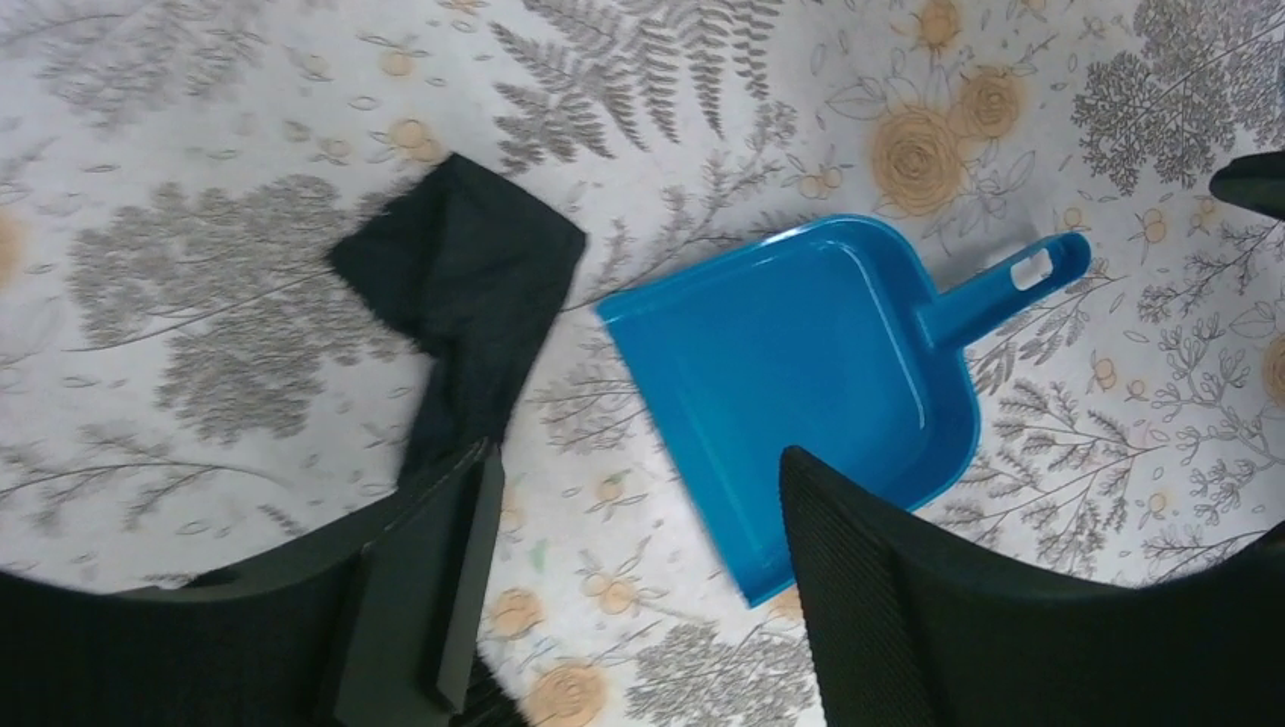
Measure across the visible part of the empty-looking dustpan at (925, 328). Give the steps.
Real size: about 18.7 cm
Opposite edges: (671, 456), (1088, 247)
Size in pixels = sqrt((1088 - 671)^2 + (456 - 247)^2) = 466 px
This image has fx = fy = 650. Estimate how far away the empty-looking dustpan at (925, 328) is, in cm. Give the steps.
Depth = focal length * real size / size in pixels = 650 * 18.7 / 466 = 26.1 cm
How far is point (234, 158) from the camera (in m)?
0.216
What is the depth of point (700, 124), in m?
0.246
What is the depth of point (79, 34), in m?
0.205
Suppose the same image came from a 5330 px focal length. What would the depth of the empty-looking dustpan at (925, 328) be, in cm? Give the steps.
Depth = focal length * real size / size in pixels = 5330 * 18.7 / 466 = 213.9 cm
